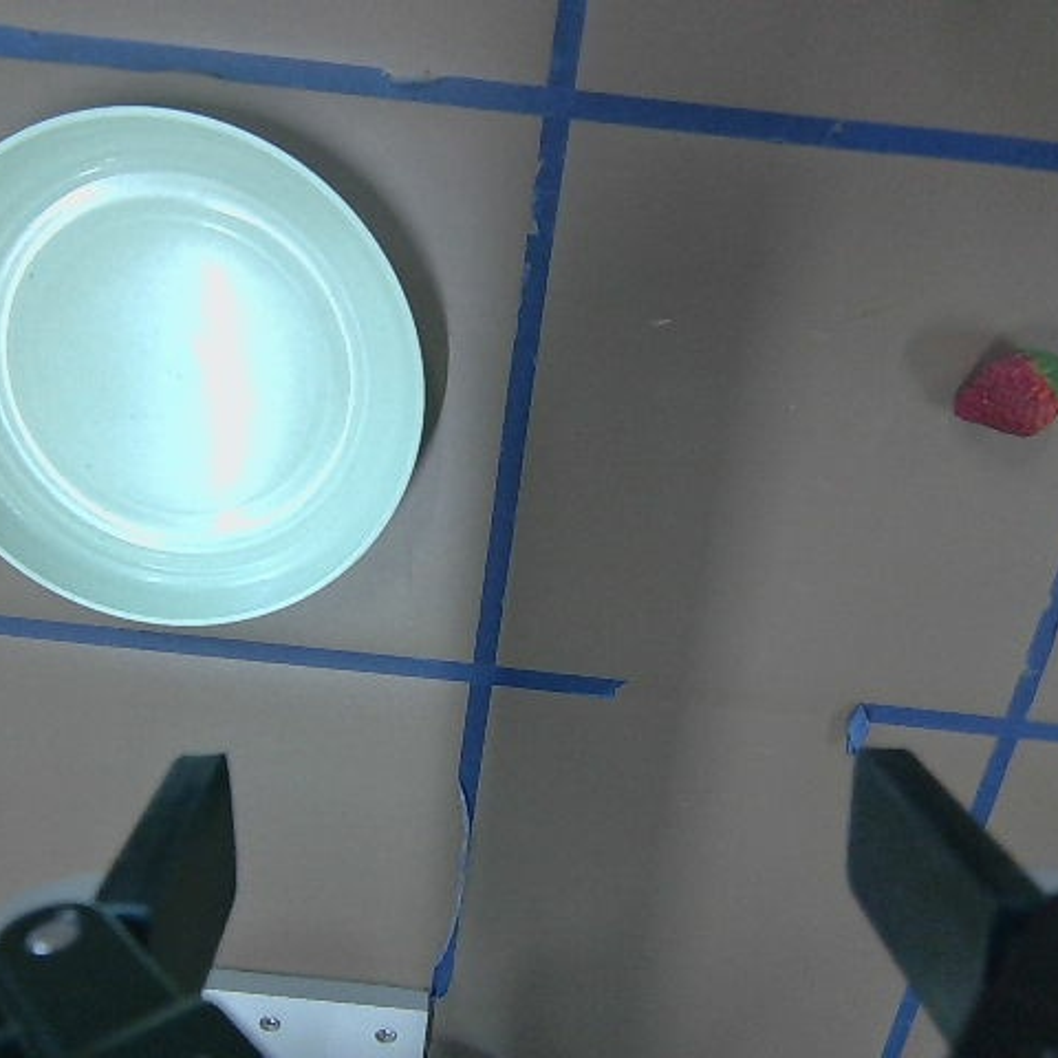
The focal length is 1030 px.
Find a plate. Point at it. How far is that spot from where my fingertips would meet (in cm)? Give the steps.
Where the fingertips would meet: pixel (538, 776), depth ≈ 15.9 cm
Plate: pixel (162, 362), depth ≈ 39.7 cm
Forward = object depth − fingertip depth = 39.7 − 15.9 = 23.8 cm
Right of the fingertips ≈ -12.8 cm
Down from the fingertips ≈ -10.2 cm
Distance = √(forward² + right² + down²) = √(23.8² + (-12.8)² + (-10.2)²) = 28.9 cm
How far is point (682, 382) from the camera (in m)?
0.40
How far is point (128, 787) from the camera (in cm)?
48.4
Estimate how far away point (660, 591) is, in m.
0.44
